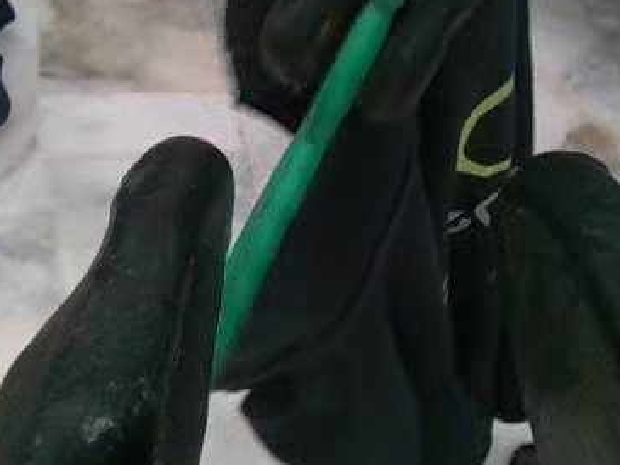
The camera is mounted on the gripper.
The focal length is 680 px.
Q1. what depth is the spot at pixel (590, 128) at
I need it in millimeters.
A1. approximately 1022 mm

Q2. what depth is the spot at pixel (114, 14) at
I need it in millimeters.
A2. approximately 1106 mm

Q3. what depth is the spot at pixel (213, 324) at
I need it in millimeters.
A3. approximately 79 mm

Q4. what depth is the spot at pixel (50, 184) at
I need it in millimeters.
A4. approximately 968 mm

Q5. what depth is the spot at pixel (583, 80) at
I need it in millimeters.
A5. approximately 1062 mm

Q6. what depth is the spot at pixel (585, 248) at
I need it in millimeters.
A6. approximately 75 mm

